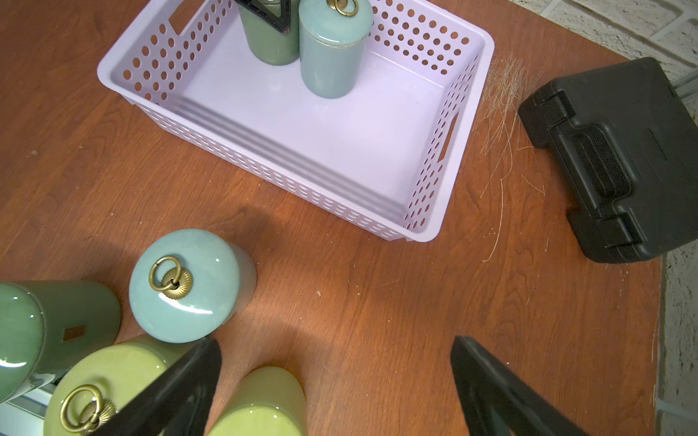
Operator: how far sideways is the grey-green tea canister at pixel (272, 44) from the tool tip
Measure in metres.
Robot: left by 0.081
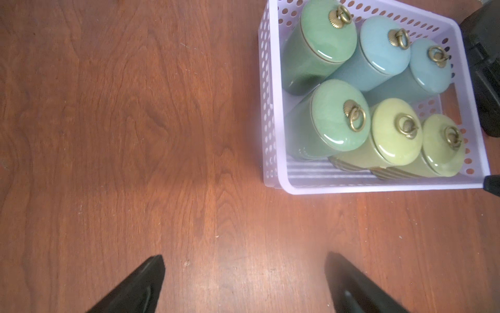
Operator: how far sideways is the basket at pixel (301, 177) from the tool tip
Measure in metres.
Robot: right by 0.083
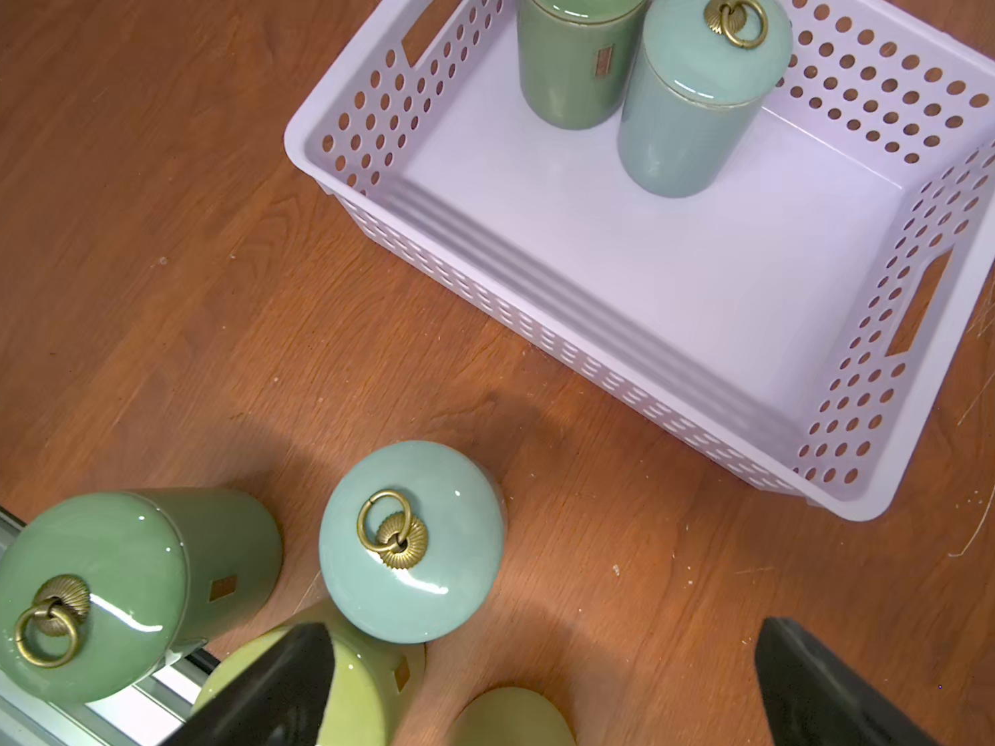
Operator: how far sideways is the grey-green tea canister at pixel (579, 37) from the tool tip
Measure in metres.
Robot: right by 0.016
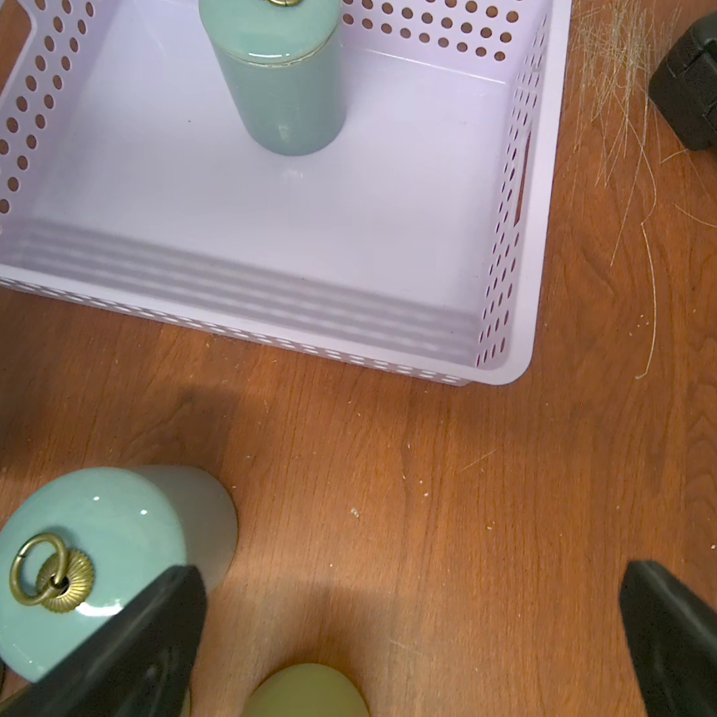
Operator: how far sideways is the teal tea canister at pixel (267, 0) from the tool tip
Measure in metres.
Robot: left by 0.082
